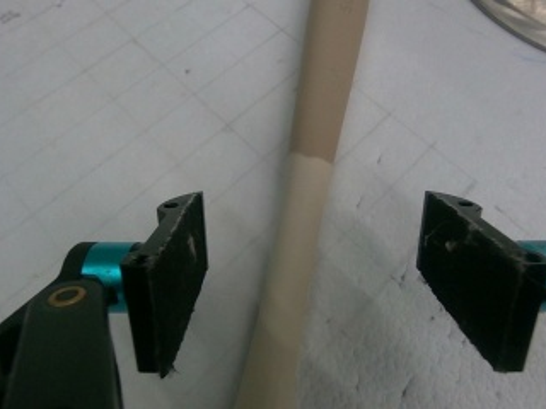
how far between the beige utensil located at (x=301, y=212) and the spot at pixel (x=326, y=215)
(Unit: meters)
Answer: 0.009 metres
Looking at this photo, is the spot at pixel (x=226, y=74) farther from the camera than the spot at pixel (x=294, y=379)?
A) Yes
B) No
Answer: A
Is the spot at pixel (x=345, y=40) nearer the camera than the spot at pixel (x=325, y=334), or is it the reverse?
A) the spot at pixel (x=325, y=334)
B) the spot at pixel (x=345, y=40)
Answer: A
